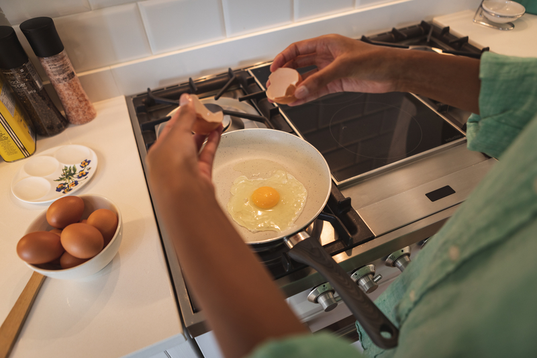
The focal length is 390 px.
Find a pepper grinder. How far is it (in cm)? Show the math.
Position in the image: (58, 68)
Edge pixels: (33, 19), (86, 122)
Span in pixels = sqrt((86 - 33)**2 + (122 - 19)**2) = 116 px
True span ~ 19.7 cm
Distance from the camera = focal length * true span / span in pixels = 390 * 19.7 / 116 = 66.2 cm
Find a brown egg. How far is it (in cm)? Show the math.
Position in the image: (39, 247)
Edge pixels: (17, 249), (61, 245)
Span in pixels = sqrt((61 - 17)**2 + (249 - 245)**2) = 44 px
True span ~ 5.3 cm
Distance from the camera = focal length * true span / span in pixels = 390 * 5.3 / 44 = 47.0 cm
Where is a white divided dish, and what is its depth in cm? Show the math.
Position in the image: (54, 173)
Edge pixels: (12, 191), (96, 156)
Span in pixels = sqrt((96 - 12)**2 + (191 - 156)**2) = 91 px
True span ~ 14.9 cm
Distance from the camera = focal length * true span / span in pixels = 390 * 14.9 / 91 = 63.9 cm
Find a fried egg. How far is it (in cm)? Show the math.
Position in the image: (267, 201)
Edge pixels: (227, 207), (307, 196)
Span in pixels = sqrt((307 - 227)**2 + (207 - 196)**2) = 81 px
True span ~ 11.9 cm
Distance from the camera = focal length * true span / span in pixels = 390 * 11.9 / 81 = 57.3 cm
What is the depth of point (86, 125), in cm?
73.5
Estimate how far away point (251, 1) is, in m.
0.79
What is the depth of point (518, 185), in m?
0.31
